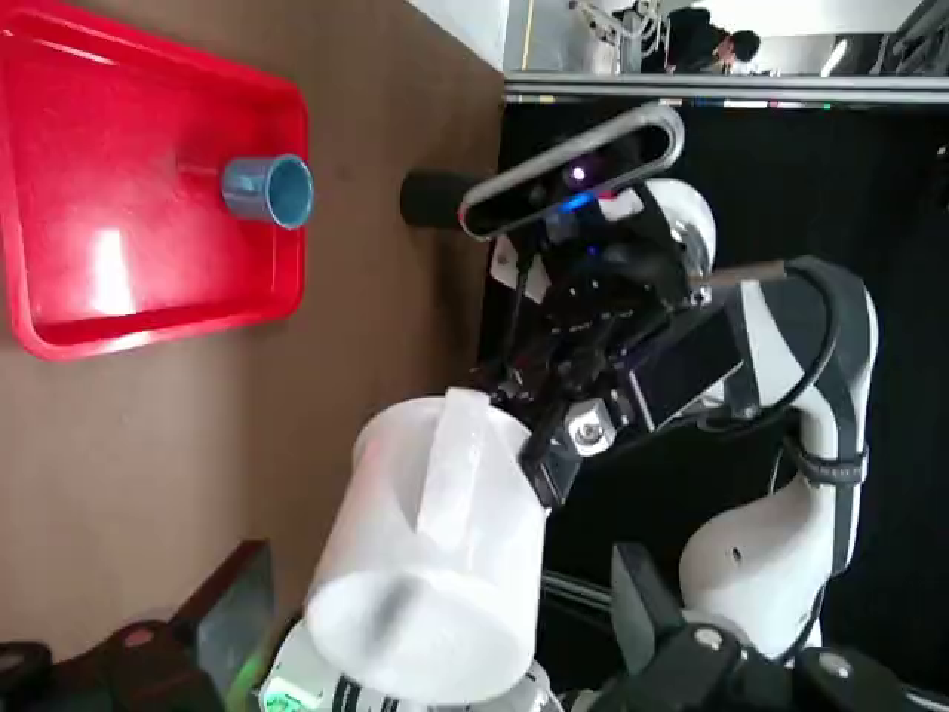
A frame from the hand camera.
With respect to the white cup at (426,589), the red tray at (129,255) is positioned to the left in the frame.
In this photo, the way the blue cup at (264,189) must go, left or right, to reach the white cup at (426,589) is right.
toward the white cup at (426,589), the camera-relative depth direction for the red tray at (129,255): closer
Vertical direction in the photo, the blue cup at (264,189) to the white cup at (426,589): down.
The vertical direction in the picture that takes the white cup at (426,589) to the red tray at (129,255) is up.
